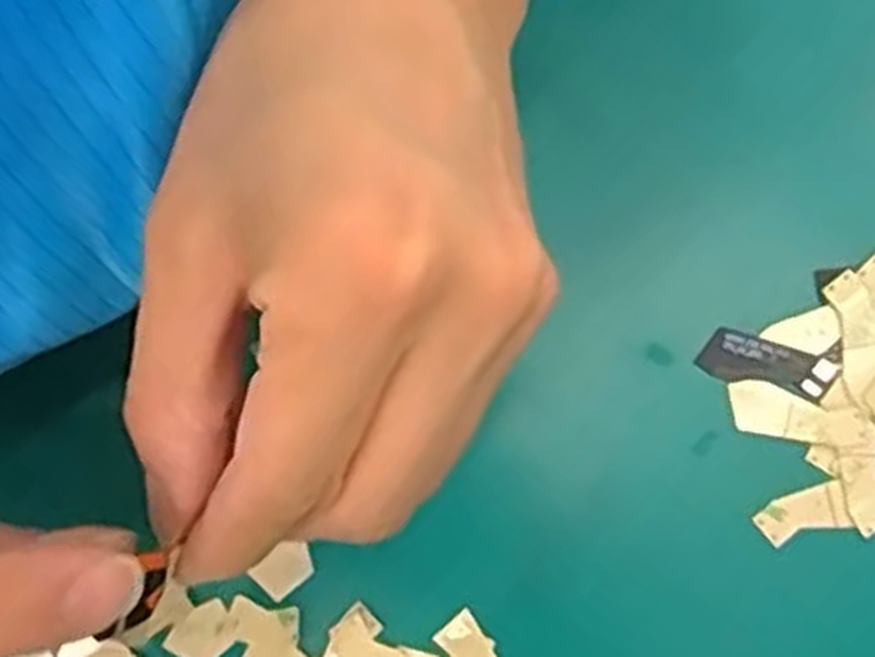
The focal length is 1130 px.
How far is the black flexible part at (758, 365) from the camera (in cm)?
31.4
